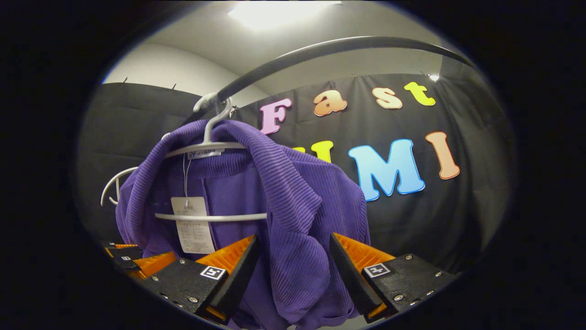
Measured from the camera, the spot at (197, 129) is 0.14 metres away.
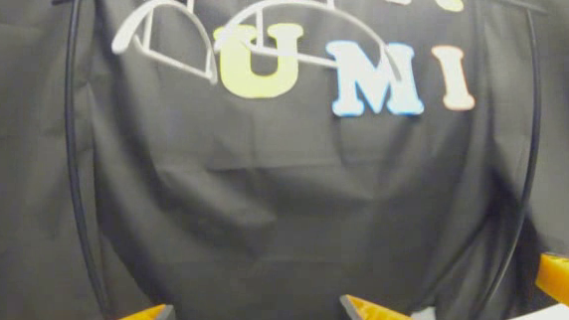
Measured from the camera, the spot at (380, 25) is 1.04 metres away.
